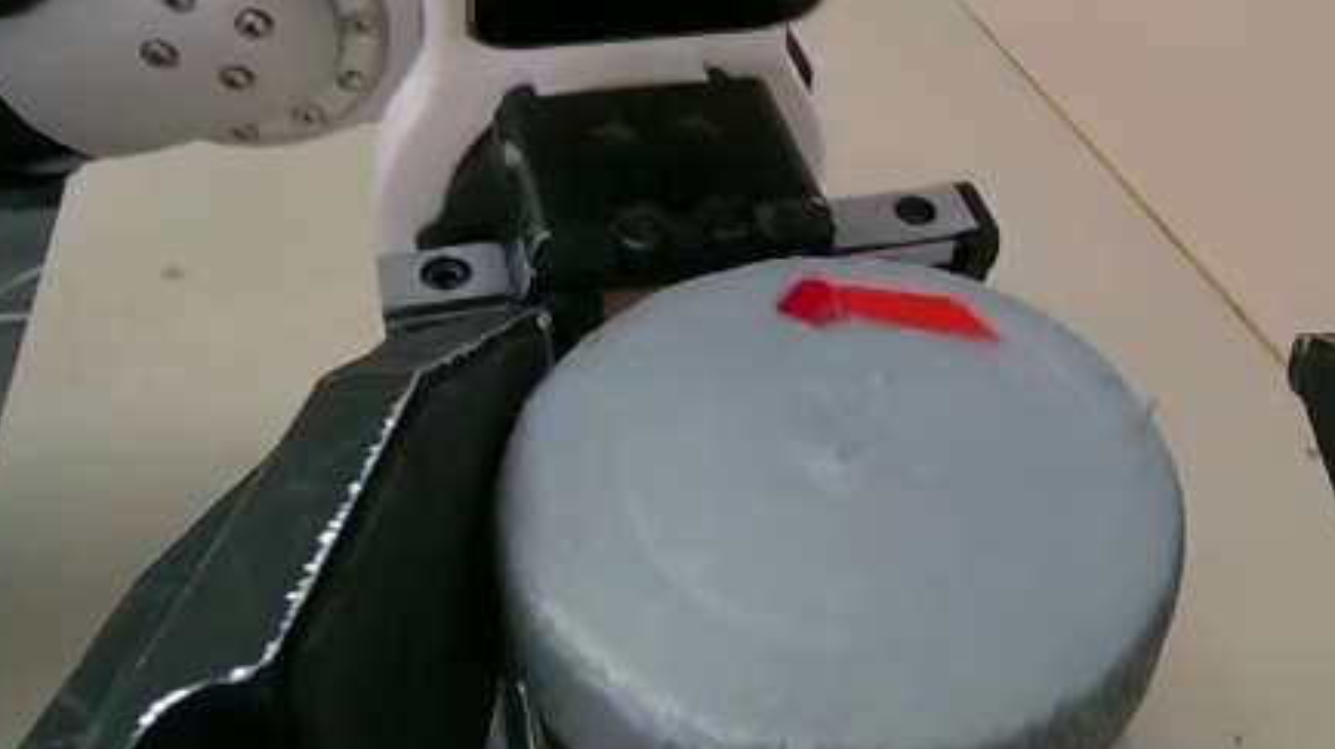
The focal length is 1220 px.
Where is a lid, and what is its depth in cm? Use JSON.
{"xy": [837, 510], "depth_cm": 8.2}
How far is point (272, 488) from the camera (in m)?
0.07
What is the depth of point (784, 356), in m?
0.09
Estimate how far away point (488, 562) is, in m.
0.08
